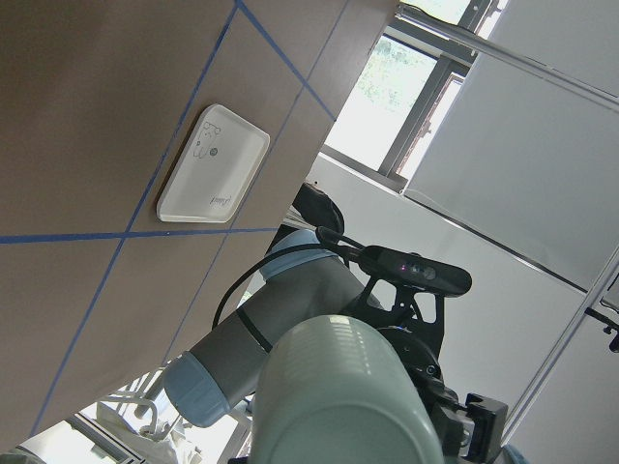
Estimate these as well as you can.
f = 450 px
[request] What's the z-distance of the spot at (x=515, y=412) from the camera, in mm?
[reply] Approx. 1353 mm.
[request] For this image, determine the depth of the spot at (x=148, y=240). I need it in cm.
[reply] Approx. 79.9 cm.
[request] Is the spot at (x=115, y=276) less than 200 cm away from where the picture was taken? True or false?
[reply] True.
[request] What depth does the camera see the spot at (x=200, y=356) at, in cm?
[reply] Approx. 43.1 cm.
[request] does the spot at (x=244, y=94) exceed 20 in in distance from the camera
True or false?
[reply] True.
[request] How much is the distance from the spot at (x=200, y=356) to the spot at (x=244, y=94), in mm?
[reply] Approx. 545 mm.
